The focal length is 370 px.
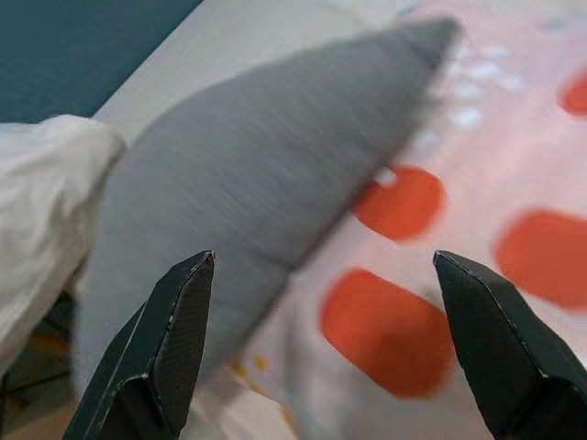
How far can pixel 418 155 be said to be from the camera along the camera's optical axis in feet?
0.678

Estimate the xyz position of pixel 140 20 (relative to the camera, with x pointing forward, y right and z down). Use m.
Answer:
(0.856, -0.354, -0.454)

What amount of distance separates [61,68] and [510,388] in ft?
3.133

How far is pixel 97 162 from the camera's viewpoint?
464mm

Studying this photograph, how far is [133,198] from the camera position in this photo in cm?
20.9

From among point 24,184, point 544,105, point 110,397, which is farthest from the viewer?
point 24,184

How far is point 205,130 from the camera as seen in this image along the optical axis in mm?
199

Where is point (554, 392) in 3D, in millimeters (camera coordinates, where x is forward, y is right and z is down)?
(67, 47, 32)

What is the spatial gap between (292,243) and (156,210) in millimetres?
74

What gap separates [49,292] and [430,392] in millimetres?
458

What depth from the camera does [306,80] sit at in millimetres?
186

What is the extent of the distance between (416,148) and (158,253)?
151 millimetres

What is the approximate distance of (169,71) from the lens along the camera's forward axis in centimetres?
77.9

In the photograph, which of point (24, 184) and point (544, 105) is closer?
point (544, 105)

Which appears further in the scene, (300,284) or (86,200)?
(86,200)

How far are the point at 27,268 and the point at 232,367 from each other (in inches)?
11.91

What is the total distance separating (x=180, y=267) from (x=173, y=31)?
947 mm

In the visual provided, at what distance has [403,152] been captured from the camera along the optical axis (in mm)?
213

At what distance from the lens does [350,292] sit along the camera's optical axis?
0.626 feet

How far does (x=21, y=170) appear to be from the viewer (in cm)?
41.4

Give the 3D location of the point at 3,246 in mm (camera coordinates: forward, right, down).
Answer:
(399, -313, 32)

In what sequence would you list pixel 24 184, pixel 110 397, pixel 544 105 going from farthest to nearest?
pixel 24 184
pixel 544 105
pixel 110 397

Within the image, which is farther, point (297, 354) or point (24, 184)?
point (24, 184)
